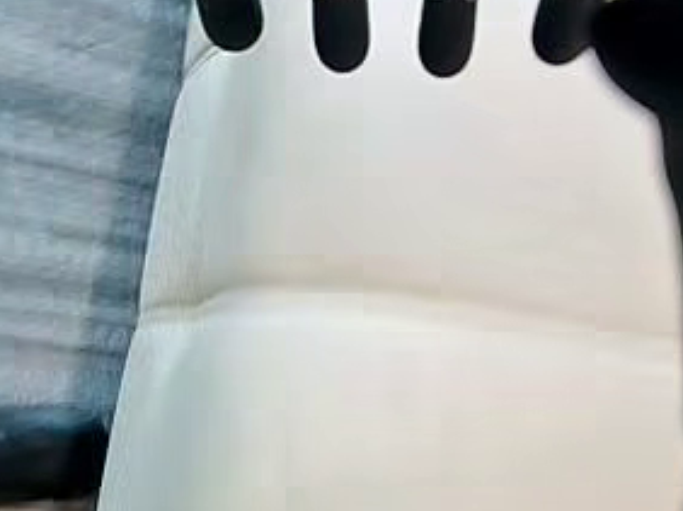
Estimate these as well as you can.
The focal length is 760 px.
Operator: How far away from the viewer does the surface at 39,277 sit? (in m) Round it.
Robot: About 0.66m.
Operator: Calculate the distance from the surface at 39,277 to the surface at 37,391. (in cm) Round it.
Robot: Just about 9cm.
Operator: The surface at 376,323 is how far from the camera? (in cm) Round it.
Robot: That's 32cm.
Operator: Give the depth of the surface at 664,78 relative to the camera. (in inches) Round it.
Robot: 2in, roughly.
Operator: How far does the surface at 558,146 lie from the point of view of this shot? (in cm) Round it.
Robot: Depth: 36cm.
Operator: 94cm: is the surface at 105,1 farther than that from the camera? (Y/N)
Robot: N
